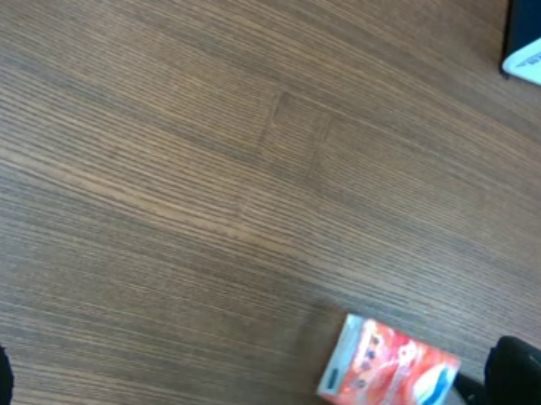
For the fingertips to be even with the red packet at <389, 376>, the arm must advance 5 in.
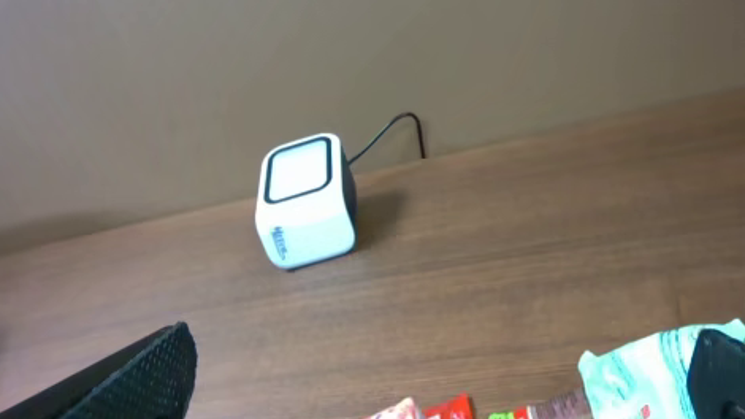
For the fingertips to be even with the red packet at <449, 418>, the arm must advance 6 in.
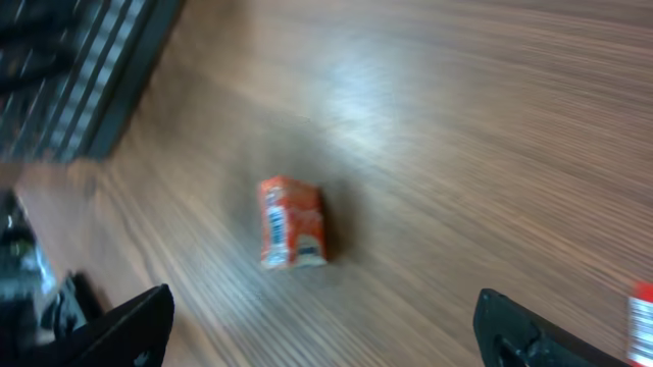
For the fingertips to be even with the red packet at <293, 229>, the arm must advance 6 in.
